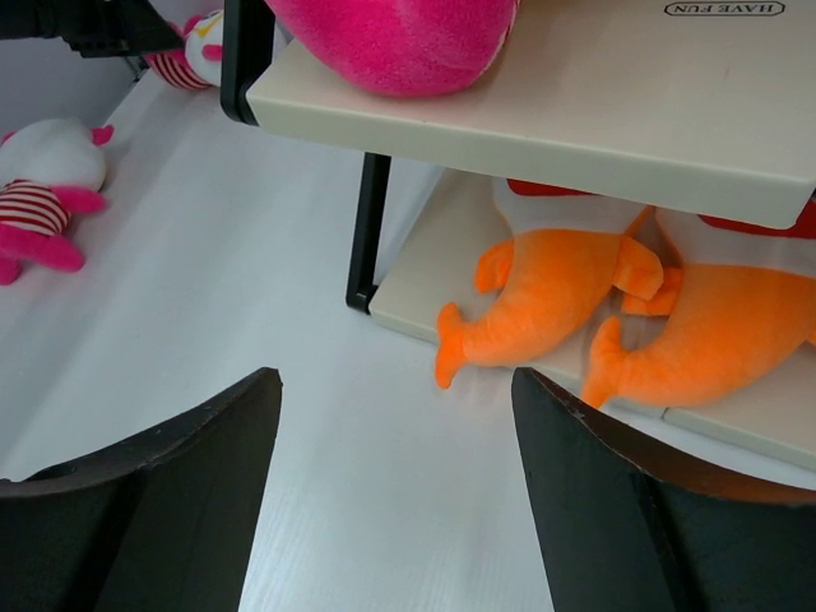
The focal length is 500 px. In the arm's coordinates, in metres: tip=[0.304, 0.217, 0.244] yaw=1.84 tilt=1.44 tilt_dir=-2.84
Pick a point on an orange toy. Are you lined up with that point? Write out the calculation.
Orange toy: pixel (574, 249)
Going straight down, the gripper lands at: (473, 516)
Error right in the picture ≈ 0.085 m
Error up in the picture ≈ 0.143 m
Picture right, in the arm's axes = (cos(yaw), sin(yaw)) = (cos(1.84), sin(1.84)) = (-0.266, 0.964)
Picture up, in the arm's axes = (-sin(yaw), cos(yaw)) = (-0.964, -0.266)
Move = error right * picture right + error up * picture up = 0.085 * (-0.266, 0.964) + 0.143 * (-0.964, -0.266) = (-0.160, 0.044) m
Target = tip + move = (0.304, 0.217) + (-0.160, 0.044) = (0.144, 0.261) m
Distance to move = sqrt((-0.160)^2 + 0.044^2) = 0.166 m
Lined up (within 0.02 m)? 0.166 >= 0.02, so no
